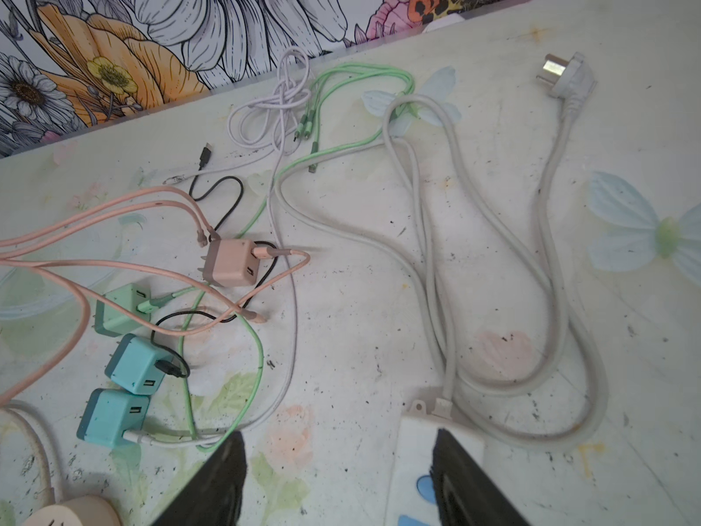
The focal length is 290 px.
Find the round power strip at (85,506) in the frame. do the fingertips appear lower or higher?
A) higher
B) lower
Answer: A)
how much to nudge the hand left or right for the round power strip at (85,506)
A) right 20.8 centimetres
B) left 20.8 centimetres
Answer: B)
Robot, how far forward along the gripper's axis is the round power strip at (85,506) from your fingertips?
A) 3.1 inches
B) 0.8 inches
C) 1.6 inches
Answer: A)
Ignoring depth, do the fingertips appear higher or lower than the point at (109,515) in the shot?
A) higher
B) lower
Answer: A)
